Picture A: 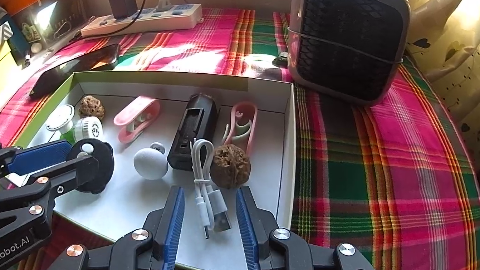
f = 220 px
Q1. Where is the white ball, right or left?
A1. Left

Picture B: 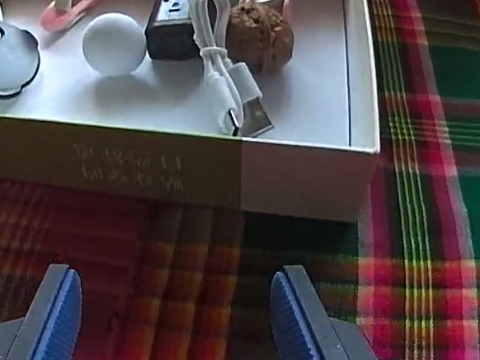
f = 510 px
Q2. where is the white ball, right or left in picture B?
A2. Left

